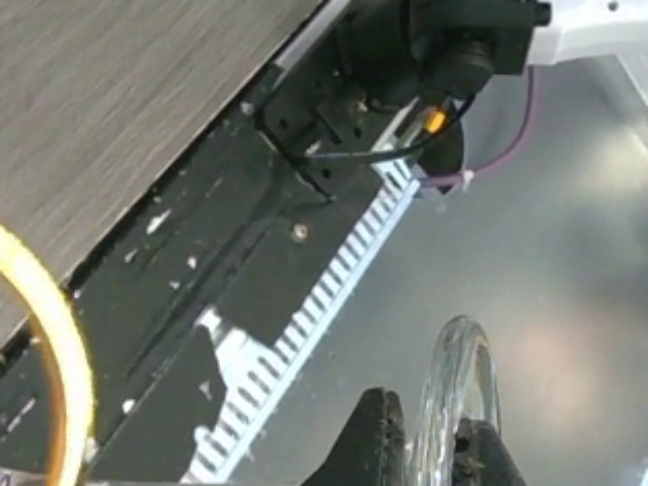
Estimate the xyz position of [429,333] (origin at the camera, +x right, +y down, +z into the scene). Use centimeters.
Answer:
(7.3, 6.3, 60.7)

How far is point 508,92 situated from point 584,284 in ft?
0.56

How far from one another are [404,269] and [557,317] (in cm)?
16.6

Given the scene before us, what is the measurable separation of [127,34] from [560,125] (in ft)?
1.23

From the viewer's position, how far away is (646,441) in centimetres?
74.5

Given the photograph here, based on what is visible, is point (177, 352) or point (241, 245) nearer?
point (177, 352)

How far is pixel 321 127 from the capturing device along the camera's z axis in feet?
1.87

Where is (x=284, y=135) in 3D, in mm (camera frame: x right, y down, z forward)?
(-21, -63, 553)

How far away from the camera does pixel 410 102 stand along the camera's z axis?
59.0 centimetres

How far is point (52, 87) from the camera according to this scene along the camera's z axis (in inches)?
18.89

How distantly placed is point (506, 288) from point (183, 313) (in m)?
0.27

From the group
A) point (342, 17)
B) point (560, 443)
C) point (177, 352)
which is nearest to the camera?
point (177, 352)

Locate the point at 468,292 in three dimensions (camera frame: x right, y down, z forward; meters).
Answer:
(0.105, 0.036, 0.636)

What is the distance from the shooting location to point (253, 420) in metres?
0.51

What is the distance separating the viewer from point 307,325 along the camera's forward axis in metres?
0.55

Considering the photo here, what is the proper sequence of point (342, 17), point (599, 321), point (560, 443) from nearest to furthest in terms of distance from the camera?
1. point (342, 17)
2. point (560, 443)
3. point (599, 321)

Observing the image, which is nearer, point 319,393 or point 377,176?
point 319,393

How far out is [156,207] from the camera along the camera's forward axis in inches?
19.82

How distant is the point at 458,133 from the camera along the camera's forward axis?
653mm

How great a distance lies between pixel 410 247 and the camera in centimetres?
60.9

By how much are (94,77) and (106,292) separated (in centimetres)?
11.2

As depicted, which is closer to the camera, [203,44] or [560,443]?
[203,44]

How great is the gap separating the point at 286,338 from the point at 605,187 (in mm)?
367
